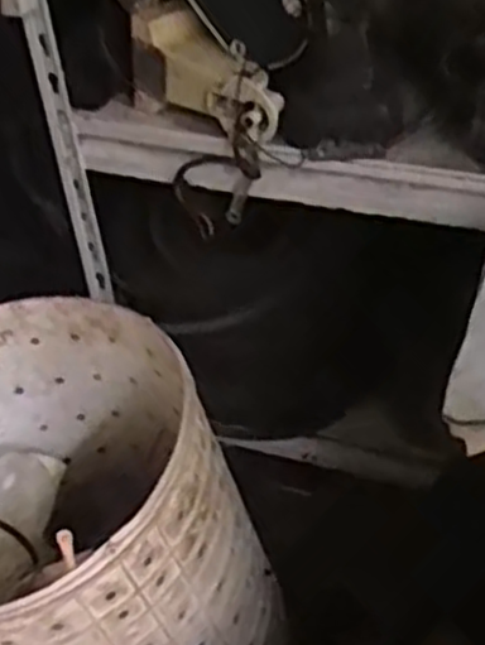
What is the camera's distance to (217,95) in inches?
33.90

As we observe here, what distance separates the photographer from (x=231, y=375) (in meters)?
1.033

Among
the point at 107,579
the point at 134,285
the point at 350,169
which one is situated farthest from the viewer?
the point at 134,285

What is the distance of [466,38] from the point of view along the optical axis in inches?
32.98

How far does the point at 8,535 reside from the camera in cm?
74.3

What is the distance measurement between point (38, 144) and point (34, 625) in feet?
1.730

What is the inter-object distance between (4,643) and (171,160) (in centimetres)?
50.2

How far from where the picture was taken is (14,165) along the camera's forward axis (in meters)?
0.948

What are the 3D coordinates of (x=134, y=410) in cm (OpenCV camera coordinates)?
(-8.8, 7.3, 79.1)

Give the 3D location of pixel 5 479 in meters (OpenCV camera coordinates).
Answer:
(-0.177, 0.118, 0.731)

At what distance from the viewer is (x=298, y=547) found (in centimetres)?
110.0

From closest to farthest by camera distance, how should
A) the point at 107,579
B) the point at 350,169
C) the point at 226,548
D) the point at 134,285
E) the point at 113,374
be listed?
the point at 107,579
the point at 226,548
the point at 113,374
the point at 350,169
the point at 134,285

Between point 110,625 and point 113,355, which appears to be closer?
point 110,625

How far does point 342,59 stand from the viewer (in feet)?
2.712

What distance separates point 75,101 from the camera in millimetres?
942

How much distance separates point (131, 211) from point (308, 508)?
0.395 meters

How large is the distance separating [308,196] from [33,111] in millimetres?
283

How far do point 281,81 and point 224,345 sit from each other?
0.290 metres

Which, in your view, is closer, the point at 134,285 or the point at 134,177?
the point at 134,177

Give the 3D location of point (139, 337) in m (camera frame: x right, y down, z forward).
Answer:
(-0.074, 0.011, 0.695)

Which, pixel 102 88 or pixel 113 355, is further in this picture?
pixel 102 88

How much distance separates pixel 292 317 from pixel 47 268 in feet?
0.976

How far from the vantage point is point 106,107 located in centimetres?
94.3
